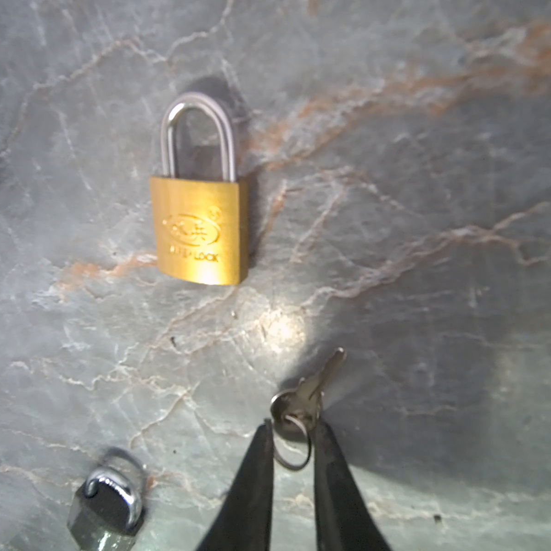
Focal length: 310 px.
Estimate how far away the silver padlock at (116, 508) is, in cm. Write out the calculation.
True size ≈ 3.2 cm
Opposite edges: (71, 508), (142, 508)
Apparent size = 142 - 71 = 71 px
Depth = focal length · true size / apparent size = 310 · 3.2 / 71 = 14.0 cm
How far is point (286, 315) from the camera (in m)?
0.088
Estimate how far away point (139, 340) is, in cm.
10.9
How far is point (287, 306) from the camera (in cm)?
8.7
